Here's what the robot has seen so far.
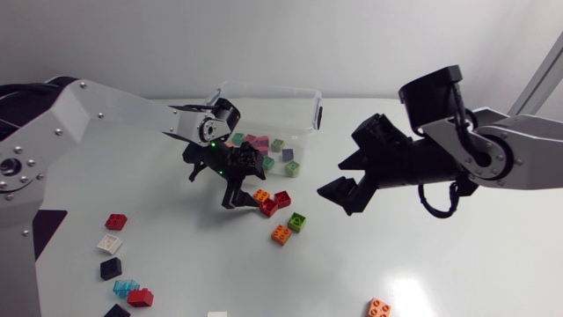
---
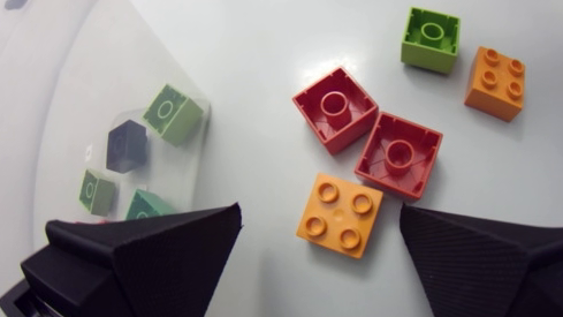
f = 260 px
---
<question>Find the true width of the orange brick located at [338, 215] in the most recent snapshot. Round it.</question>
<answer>The span of the orange brick located at [338, 215] in the most recent snapshot from edge to edge is 0.03 metres.</answer>
